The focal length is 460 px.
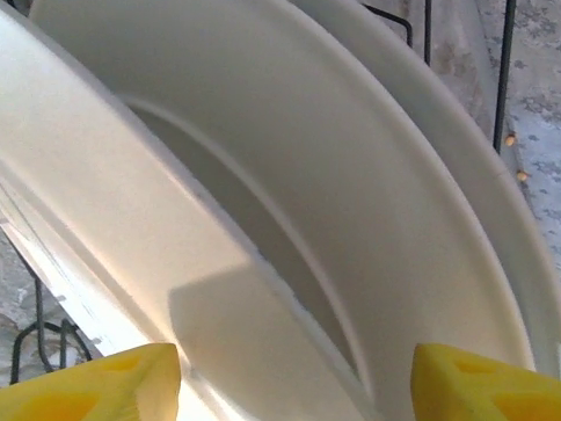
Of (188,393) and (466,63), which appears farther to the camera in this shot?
(466,63)

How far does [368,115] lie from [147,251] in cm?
5.1

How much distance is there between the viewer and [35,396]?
2.77 inches

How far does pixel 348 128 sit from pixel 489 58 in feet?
1.358

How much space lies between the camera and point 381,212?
0.097 m

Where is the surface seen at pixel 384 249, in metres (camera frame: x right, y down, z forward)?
(0.023, 0.009, 0.100)

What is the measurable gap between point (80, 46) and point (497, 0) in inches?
15.18

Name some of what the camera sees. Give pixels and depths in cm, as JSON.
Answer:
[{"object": "plates", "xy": [260, 173], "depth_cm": 10.8}]

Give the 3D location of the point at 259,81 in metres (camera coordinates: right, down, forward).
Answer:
(-0.005, -0.029, 0.100)

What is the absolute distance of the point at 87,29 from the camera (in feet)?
0.421

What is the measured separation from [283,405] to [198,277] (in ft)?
0.095

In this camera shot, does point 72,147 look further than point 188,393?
No

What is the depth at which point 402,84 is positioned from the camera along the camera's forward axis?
0.099 meters

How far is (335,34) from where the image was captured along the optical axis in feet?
0.330

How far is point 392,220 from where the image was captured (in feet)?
0.317

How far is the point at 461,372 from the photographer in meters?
0.075

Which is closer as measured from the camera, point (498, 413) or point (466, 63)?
point (498, 413)

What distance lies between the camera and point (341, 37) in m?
0.100
